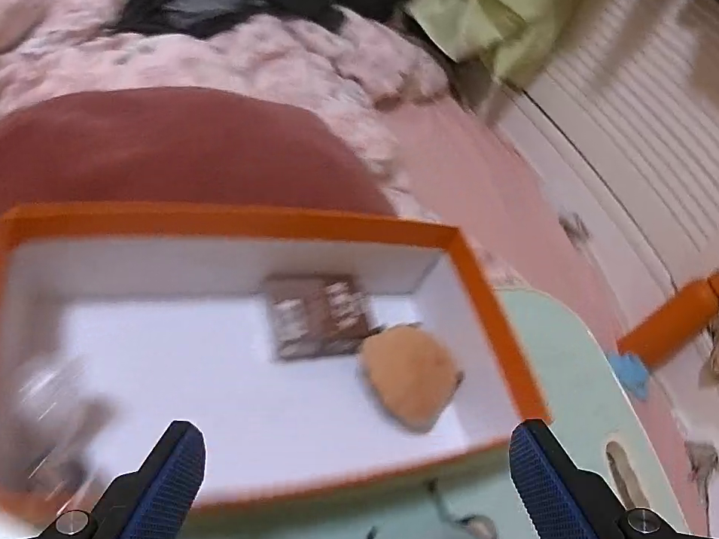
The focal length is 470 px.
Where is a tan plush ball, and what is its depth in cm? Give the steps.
Position in the image: (414, 376)
Endpoints: (366, 339), (448, 404)
Size in the image = √((448 − 366)² + (404 − 339)²) = 105 px
Actual size ≈ 5.7 cm
Distance = focal length × actual size ÷ size in the image = 470 × 5.7 ÷ 105 = 25.5 cm
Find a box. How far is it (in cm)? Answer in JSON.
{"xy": [154, 294], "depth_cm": 22.7}
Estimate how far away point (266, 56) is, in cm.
66.0
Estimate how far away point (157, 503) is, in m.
0.08
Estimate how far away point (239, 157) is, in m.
0.27
